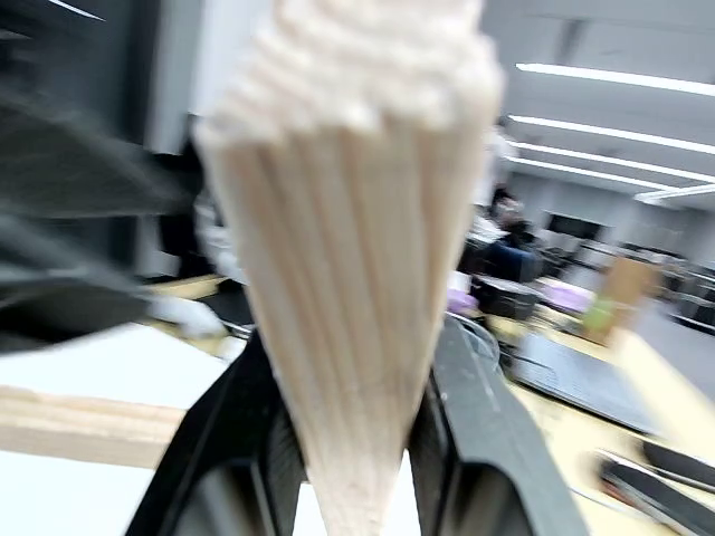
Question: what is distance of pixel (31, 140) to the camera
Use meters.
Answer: 0.092 m

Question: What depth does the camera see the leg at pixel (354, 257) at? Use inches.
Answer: 1.9 in

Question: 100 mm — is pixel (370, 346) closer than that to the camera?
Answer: yep

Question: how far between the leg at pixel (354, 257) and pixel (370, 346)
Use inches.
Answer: 0.6 in

